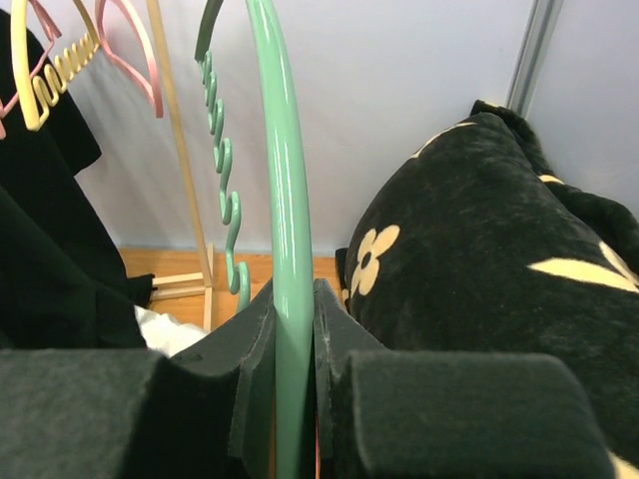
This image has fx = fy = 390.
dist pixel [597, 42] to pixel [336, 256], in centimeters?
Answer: 54.3 cm
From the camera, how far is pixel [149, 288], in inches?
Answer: 27.2 in
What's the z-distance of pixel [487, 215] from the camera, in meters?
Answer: 0.384 m
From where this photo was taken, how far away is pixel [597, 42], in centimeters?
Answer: 48.1 cm
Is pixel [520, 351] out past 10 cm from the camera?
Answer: Yes
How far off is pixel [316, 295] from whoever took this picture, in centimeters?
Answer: 12.1 cm
